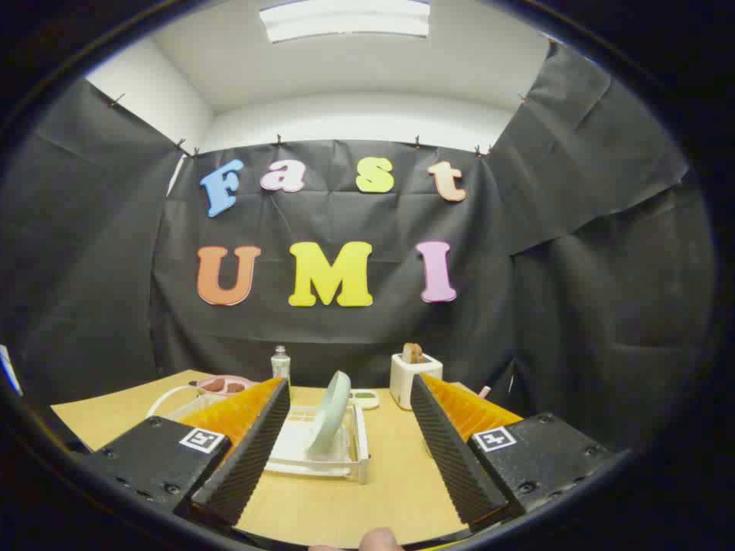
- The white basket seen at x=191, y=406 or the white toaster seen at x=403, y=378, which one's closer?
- The white basket.
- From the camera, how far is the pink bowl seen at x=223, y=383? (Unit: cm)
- 66.9 cm.
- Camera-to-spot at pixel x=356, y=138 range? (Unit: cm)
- 133.5 cm.
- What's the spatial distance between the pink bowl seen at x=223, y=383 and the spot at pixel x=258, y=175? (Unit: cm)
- 109.2 cm.
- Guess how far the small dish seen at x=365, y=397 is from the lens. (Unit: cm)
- 72.1 cm.
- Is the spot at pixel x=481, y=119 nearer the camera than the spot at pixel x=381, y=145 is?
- No.
